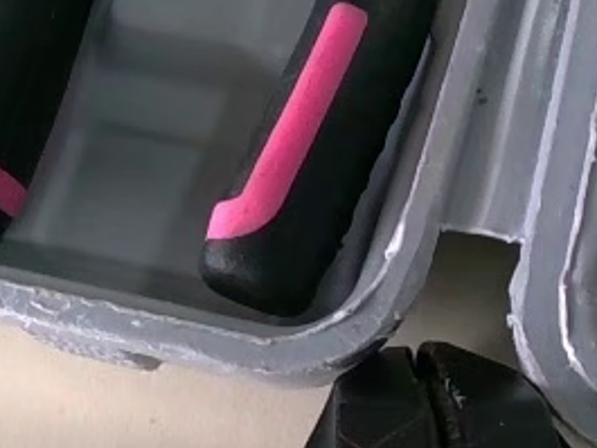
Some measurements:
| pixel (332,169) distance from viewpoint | 91 mm |
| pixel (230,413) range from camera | 103 mm |
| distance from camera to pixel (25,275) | 93 mm |
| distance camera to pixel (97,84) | 113 mm |
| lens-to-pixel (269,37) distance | 112 mm |
